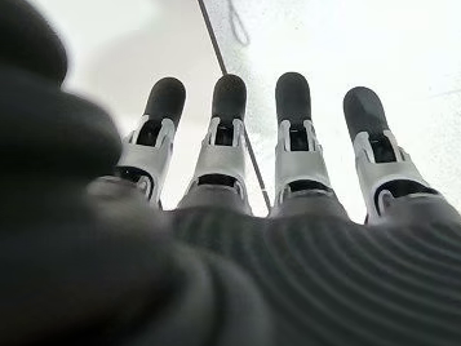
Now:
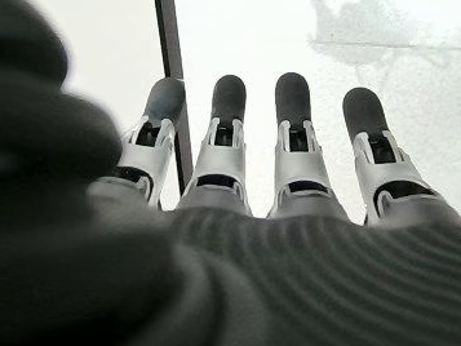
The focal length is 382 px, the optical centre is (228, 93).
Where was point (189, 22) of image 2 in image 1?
[256, 119]
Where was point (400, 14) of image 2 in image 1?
out of view
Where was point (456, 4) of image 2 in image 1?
out of view
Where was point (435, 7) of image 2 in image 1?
out of view
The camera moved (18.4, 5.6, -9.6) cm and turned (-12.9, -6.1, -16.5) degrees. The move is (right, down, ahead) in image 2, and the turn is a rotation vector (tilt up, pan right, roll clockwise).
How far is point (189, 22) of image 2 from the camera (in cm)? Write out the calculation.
In image 1: (256, 119)
Lens distortion: small
Corrected for the turn = (256, 119) rotated by (12.9, 6.1, 16.5) degrees = (301, 46)
Disparity in x = 301 − 189 = 112 px
Pixels from centre = 301 − 228 = 73 px
Depth = (focal length × move right − pixels from centre × move ahead) / disparity = (382 × 18.4 − 73 × (-9.6)) / 112 = (7028.8 − (-700.8)) / 112 = 7729.6 / 112 = 69.0 cm
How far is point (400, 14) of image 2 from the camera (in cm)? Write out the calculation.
In image 1: out of view, so can't triangulate
Depth by eye ≈ 55.4 cm
